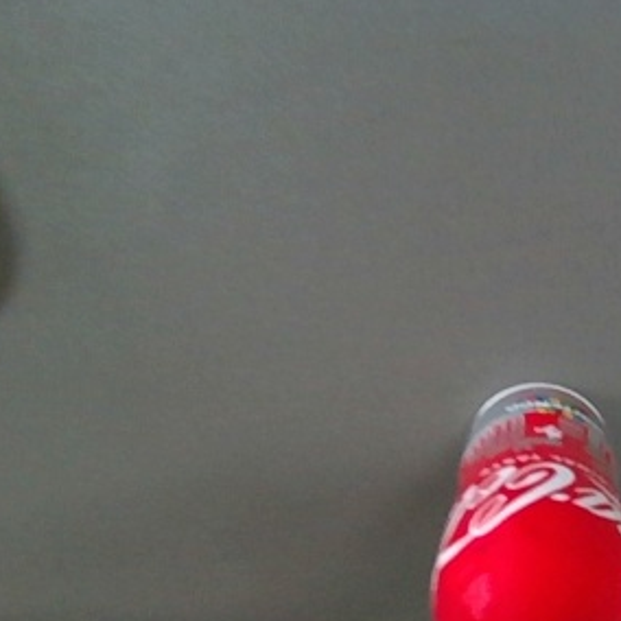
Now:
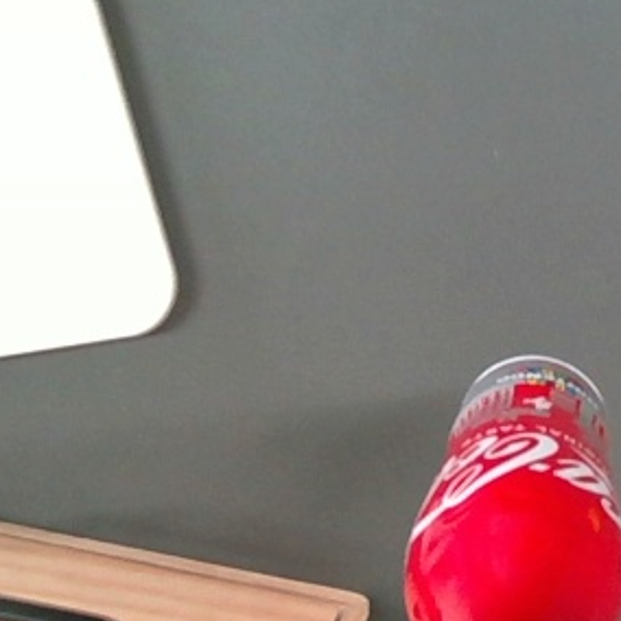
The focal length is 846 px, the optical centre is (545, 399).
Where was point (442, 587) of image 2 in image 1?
moved
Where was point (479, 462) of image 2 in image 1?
moved
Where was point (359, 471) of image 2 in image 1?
[323, 516]
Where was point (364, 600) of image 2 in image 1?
out of view
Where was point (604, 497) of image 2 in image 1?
moved
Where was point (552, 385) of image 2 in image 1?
moved
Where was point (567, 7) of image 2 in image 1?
out of view
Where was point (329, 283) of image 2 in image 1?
[225, 205]
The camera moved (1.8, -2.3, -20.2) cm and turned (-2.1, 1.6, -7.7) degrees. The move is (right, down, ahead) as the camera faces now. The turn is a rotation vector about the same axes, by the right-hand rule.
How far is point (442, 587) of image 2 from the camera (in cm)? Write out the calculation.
Match in image 1: it moved, so can't triangulate
Depth by eye ≈ 15.9 cm
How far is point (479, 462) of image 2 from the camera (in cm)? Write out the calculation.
Match in image 1: it moved, so can't triangulate
Depth by eye ≈ 18.8 cm
